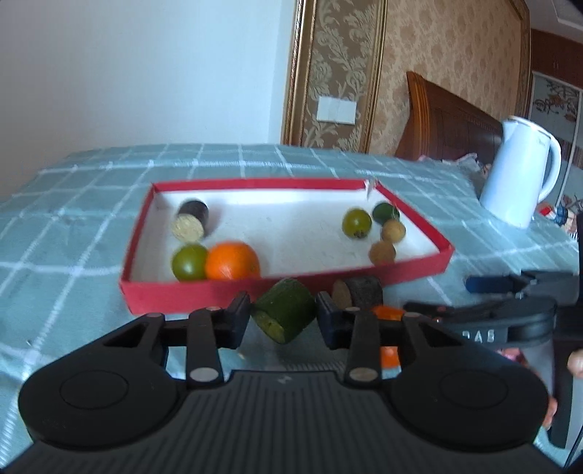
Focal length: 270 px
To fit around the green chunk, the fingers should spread 3.3 cm.
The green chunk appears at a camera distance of 13.3 cm.
